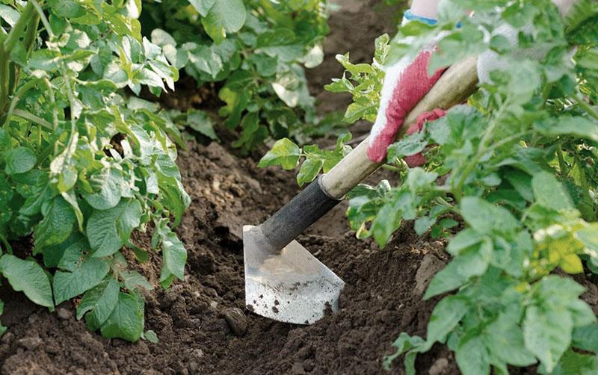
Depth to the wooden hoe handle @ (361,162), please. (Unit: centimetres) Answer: 133
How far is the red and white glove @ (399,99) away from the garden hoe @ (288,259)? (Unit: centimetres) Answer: 29
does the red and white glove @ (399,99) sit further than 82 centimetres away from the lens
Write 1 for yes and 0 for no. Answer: 1
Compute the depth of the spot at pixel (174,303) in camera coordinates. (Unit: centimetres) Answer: 142
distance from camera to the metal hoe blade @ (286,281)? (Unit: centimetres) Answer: 142
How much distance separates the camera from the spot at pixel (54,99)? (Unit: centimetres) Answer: 126
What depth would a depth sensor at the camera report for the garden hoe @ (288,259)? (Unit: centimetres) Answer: 146
